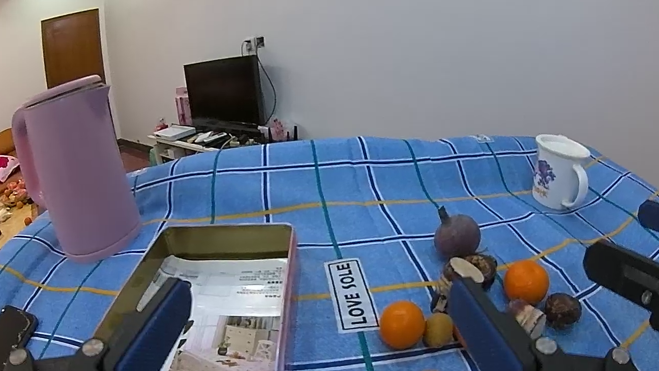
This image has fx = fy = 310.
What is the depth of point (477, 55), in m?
1.142
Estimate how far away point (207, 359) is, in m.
0.213
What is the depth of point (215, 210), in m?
0.426
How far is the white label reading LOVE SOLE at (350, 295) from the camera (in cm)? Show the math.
True size: about 3.6 cm
Edge pixels: (332, 300), (369, 291)
Size in the image = sqrt((369 - 332)^2 + (300 - 291)^2) = 38 px
Distance from the camera = focal length * true size / size in the image = 310 * 3.6 / 38 = 29.4 cm
